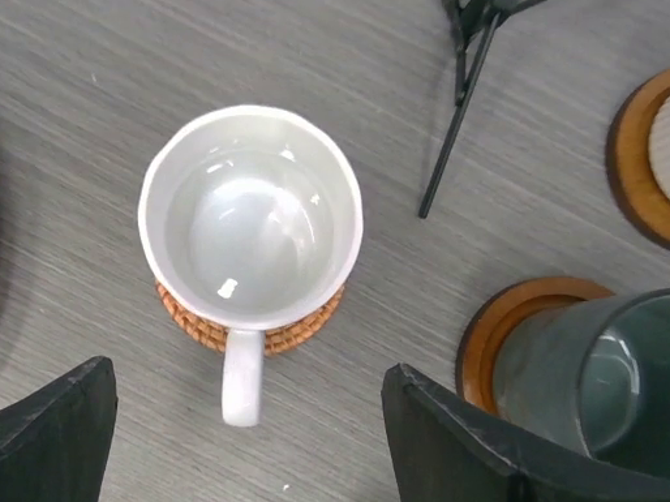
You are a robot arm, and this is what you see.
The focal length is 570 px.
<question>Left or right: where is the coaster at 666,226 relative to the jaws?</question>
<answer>right</answer>
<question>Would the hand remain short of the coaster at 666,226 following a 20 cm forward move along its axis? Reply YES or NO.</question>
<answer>NO</answer>
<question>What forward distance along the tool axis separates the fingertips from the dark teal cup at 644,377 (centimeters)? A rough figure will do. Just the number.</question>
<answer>8</answer>
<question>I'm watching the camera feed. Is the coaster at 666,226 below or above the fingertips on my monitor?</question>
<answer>above</answer>
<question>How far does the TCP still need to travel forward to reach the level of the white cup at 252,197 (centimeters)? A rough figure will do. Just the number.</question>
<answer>15</answer>
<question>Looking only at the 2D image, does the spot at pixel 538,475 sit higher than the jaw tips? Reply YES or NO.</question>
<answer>NO</answer>
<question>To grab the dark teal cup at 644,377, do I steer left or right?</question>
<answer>right</answer>
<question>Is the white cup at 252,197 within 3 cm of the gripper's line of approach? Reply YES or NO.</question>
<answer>NO</answer>
